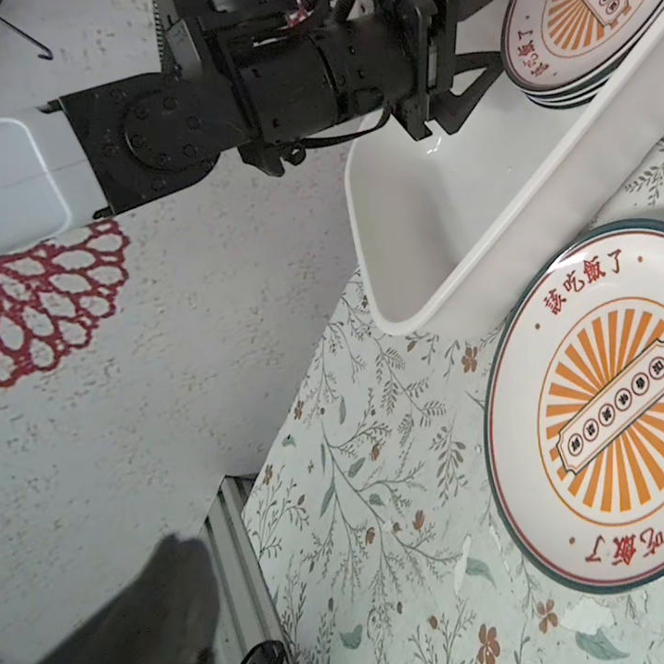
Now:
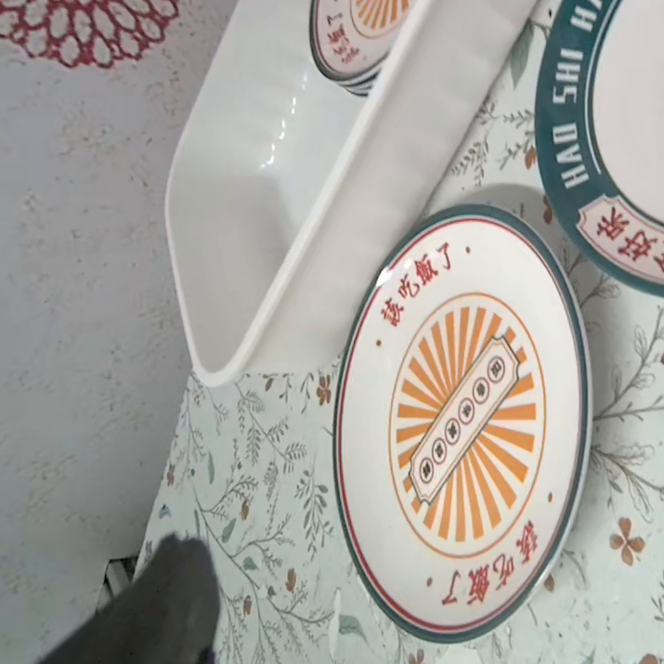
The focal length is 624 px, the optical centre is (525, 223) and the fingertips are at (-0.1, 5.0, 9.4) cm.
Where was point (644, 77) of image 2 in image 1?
out of view
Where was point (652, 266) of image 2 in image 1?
out of view
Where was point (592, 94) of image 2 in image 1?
out of view
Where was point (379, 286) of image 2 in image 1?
[545, 277]
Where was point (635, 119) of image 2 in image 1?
out of view
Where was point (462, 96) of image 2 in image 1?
[654, 124]
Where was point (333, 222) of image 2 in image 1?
[525, 215]
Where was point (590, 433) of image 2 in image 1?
out of view
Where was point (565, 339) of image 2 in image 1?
out of view
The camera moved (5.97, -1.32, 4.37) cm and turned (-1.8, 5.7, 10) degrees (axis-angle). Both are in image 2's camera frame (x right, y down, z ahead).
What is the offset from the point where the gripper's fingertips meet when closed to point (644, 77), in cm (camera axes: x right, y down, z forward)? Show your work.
Match in image 1: out of view, so can't triangulate
Depth by eye ≈ 26.2 cm
Right of the camera ≈ 5.0 cm
Down from the camera ≈ -5.8 cm
From the fingertips = (right, down, depth) - fingertips = (5.0, -5.8, 26.2) - (-0.1, 5.0, 9.4) = (5.1, -10.8, 16.8) cm
Between the fingers? no
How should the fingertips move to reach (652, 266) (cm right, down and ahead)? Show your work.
Match in image 1: out of view, so can't triangulate
Depth by eye ≈ 22.8 cm
Right of the camera = (x - centre x) · depth / focal length = (652 - 525) · 22.8 / 624 = 4.6 cm
Down from the camera = (y - centre y) · depth / focal length = (266 - 223) · 22.8 / 624 = 1.6 cm
From the fingertips = (right, down, depth) - fingertips = (4.6, 1.6, 22.8) - (-0.1, 5.0, 9.4) = (4.7, -3.4, 13.4) cm
Between the fingers? no
